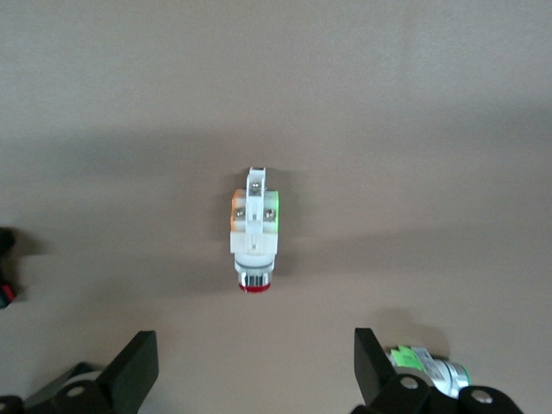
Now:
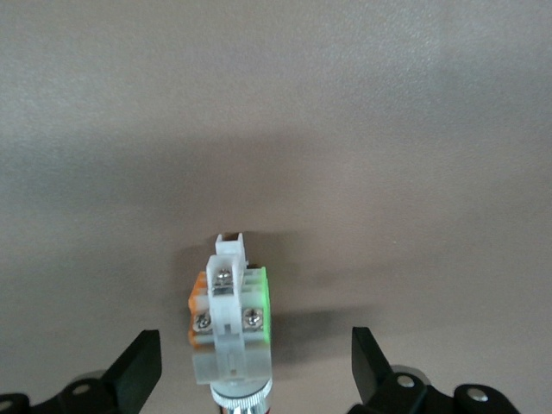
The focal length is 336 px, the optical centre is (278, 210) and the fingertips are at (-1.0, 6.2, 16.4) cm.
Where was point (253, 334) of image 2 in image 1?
[269, 223]
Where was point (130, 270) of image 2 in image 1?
[190, 186]
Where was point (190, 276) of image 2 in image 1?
[229, 192]
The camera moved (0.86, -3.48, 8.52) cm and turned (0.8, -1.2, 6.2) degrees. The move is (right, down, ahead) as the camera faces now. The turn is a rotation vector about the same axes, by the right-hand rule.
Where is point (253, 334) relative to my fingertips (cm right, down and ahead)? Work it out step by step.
Same point in image 1: (269, 223)
Lens distortion: small
With the camera's turn undone = (269, 223) rotated by (-0.8, 1.2, -6.2) degrees = (278, 228)
Disparity in y = 228 − 334 = -106 px
Pixels from centre = 228 − 210 = 18 px
Depth = (focal length × move down − pixels from centre × move ahead) ÷ disparity = (336 × (-3.48) − 18 × 8.52) ÷ (-106) = (-1169.28 − 153.36) ÷ (-106) = -1322.64 ÷ (-106) = 12.5 cm
Right of the camera = (x − centre x) × depth ÷ focal length = (253 − 278) × 12.5 ÷ 336 = -0.9 cm
Down from the camera = (y − centre y) × depth ÷ focal length = (334 − 210) × 12.5 ÷ 336 = 4.6 cm
Offset = (right, down, depth) − fingertips = (-0.9, 4.6, 12.5) − (-1.0, 6.2, 16.4) = (0.1, -1.6, -3.9) cm
Would closing now pinch that exact spot? no
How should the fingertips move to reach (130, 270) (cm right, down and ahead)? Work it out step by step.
Same point in image 1: (190, 186)
Lens distortion: small
With the camera's turn undone = (190, 186) rotated by (-0.8, 1.2, -6.2) degrees = (196, 200)
Disparity in y = 200 − 270 = -70 px
Pixels from centre = 200 − 210 = -10 px
Depth = (focal length × move down − pixels from centre × move ahead) ÷ disparity = (336 × (-3.48) − (-10) × 8.52) ÷ (-70) = (-1169.28 − (-85.2)) ÷ (-70) = -1084.08 ÷ (-70) = 15.5 cm
Right of the camera = (x − centre x) × depth ÷ focal length = (130 − 278) × 15.5 ÷ 336 = -6.8 cm
Down from the camera = (y − centre y) × depth ÷ focal length = (270 − 210) × 15.5 ÷ 336 = 2.8 cm
Offset = (right, down, depth) − fingertips = (-6.8, 2.8, 15.5) − (-1.0, 6.2, 16.4) = (-5.8, -3.4, -0.9) cm
Would closing now pinch that exact spot? no
